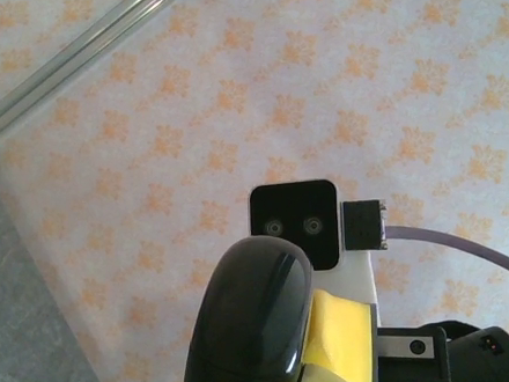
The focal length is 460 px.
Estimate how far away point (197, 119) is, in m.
0.71
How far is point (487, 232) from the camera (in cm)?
61.9
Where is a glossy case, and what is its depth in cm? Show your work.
Location: (252, 358)
Edge pixels: (190, 345), (300, 369)
Size in the image = √((300 - 190)² + (369 - 345)²) = 113 px
Actual size ≈ 2.0 cm
Distance from the camera = focal length · actual size / size in the image = 460 · 2.0 / 113 = 8.1 cm
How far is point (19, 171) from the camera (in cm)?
79.1
